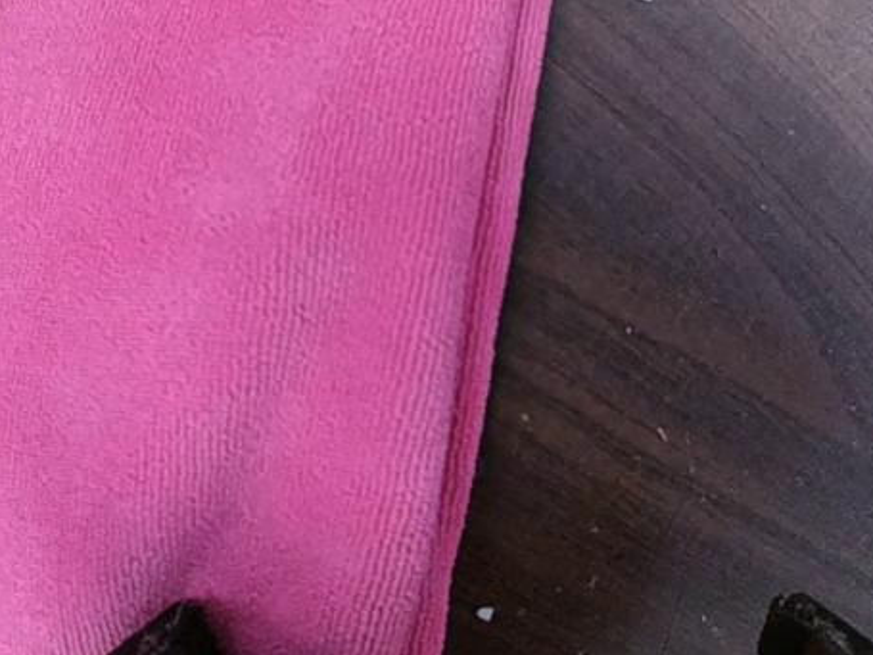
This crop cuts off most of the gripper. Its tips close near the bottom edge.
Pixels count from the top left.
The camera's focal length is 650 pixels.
The pink towel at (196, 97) — how much sideways and how much up or down to line up in centimeters? No need to be exact. Left by 5 centimetres, up by 8 centimetres
In gripper-forward terms, how far away is the pink towel from the tips in centimeters? No need to be exact. 4 centimetres
